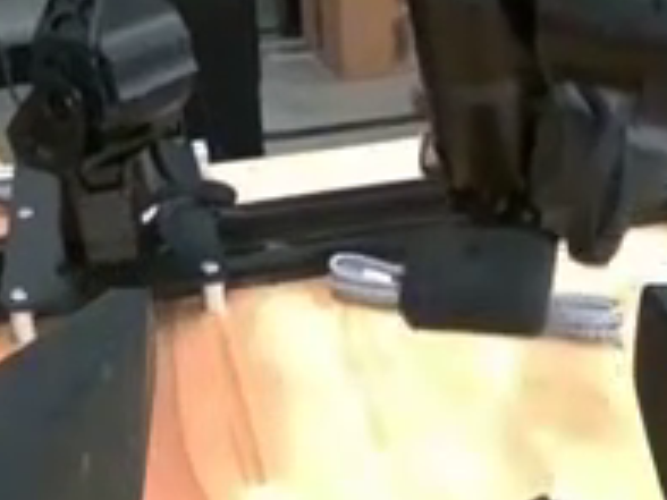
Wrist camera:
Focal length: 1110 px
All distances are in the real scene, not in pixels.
The point at x=311, y=358 and the point at x=410, y=83 sit about 2.67 m from each other.
The distance from the camera to the point at x=352, y=96 is 3.15 m.
The point at x=352, y=96 and the point at x=100, y=498 are 3.10 m apart.
